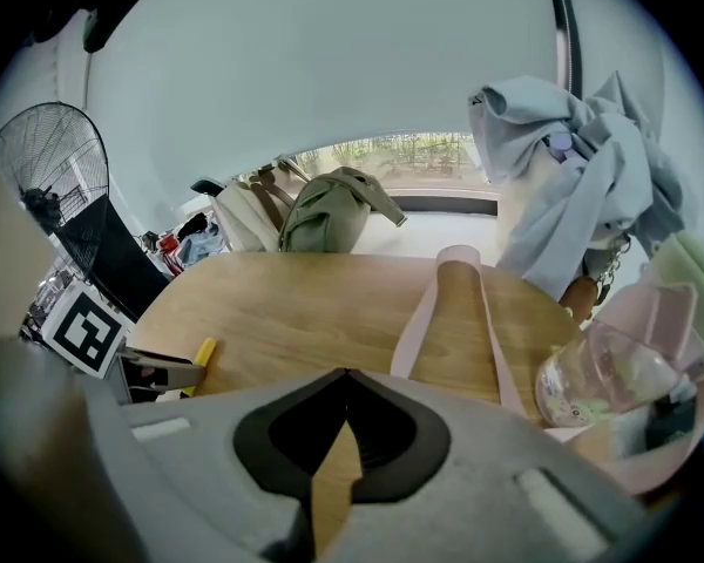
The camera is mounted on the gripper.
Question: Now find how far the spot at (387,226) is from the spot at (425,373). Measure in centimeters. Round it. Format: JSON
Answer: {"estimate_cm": 43}

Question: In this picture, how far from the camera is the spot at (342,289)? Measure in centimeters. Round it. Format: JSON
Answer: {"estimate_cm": 27}

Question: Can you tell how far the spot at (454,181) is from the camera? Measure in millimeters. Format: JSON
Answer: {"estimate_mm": 562}

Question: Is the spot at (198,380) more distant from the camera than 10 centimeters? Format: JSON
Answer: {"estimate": true}

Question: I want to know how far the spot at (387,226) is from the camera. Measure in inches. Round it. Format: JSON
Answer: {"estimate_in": 20}

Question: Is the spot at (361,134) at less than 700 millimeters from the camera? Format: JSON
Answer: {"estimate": true}

